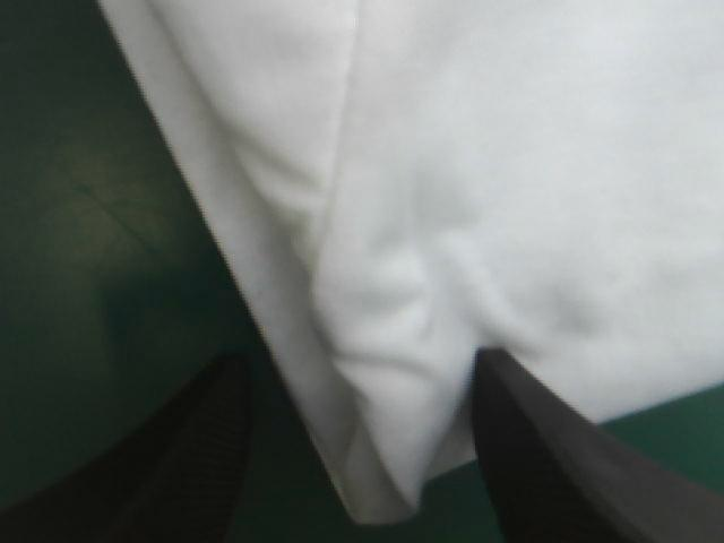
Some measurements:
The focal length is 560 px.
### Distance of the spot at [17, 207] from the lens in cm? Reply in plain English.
By my estimate, the spot at [17, 207] is 10.9 cm from the camera.

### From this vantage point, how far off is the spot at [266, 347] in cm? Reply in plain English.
The estimated depth of the spot at [266, 347] from the camera is 12.1 cm.

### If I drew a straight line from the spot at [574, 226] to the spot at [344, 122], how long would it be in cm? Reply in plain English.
In the real scene, the spot at [574, 226] and the spot at [344, 122] are separated by 5.7 cm, point to point.

